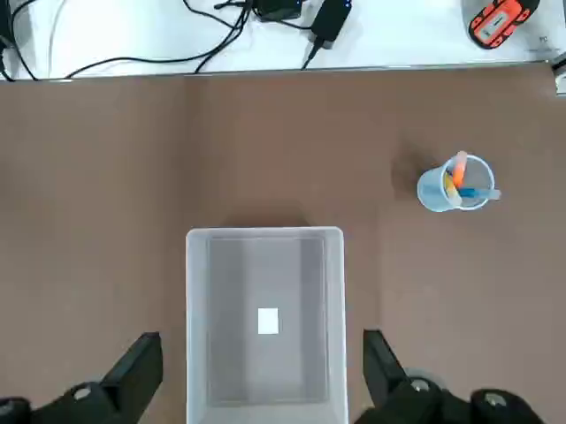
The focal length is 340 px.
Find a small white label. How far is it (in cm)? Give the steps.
Location: (268, 315)
Edge pixels: (267, 308), (267, 334)
Apparent span = 334 - 308 = 26 px
True span: about 4.5 cm
Depth = focal length * true span / apparent span = 340 * 4.5 / 26 = 58.8 cm
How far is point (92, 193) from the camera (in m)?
0.614
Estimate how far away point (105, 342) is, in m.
0.594
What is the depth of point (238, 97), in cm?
63.8
